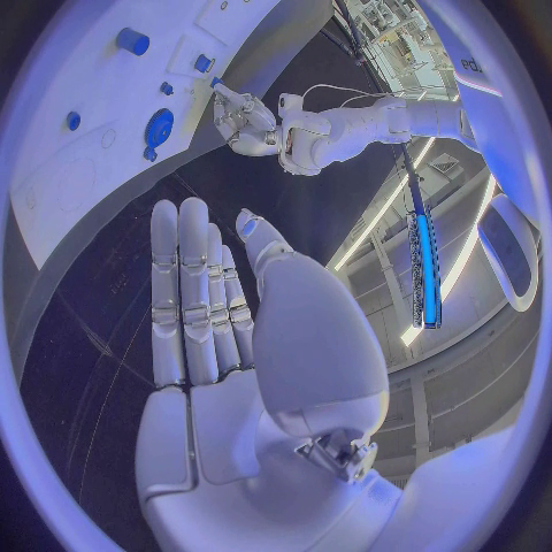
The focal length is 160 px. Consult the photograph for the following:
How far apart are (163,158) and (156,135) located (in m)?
0.10

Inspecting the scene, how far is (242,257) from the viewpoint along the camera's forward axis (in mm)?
1008

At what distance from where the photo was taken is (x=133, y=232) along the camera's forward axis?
1.815 ft

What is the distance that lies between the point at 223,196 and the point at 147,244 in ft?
1.66

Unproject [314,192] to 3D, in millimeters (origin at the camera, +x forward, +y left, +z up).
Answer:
(989, -304, 462)

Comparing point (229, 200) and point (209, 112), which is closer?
point (209, 112)

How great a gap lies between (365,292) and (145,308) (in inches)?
118.58

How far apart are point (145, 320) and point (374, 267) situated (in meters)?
3.10

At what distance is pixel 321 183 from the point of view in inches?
38.68

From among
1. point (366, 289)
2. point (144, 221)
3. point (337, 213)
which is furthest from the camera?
point (366, 289)

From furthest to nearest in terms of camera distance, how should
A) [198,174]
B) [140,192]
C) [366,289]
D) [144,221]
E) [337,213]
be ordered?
[366,289] > [337,213] > [198,174] > [144,221] > [140,192]

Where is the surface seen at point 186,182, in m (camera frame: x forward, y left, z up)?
(0.816, 0.519, 0.467)

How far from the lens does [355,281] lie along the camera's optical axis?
2.76 metres

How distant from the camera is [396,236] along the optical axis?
6.907 feet

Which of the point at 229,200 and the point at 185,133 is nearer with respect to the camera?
the point at 185,133

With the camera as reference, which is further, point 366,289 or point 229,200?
point 366,289

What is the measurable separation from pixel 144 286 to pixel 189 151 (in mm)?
531

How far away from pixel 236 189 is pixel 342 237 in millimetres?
849

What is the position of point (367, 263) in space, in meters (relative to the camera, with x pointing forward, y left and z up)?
(2.592, -1.824, 0.184)

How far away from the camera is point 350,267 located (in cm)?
291.8

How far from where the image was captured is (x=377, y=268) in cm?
236.9

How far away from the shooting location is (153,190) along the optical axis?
2.139ft

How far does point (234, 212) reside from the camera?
95.2 centimetres
